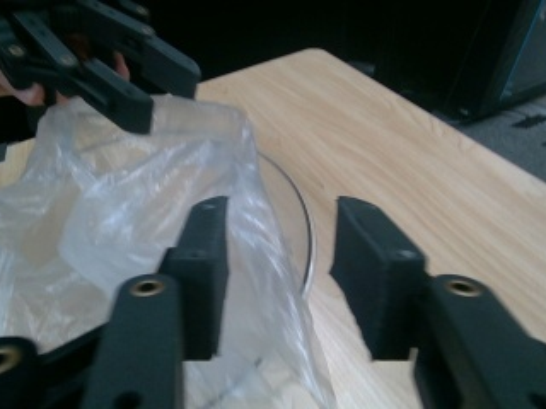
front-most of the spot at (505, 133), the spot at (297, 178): The spot at (297, 178)
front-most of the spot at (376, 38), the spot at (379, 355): The spot at (379, 355)
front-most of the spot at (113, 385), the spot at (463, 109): The spot at (113, 385)
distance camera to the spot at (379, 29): 1.42 meters
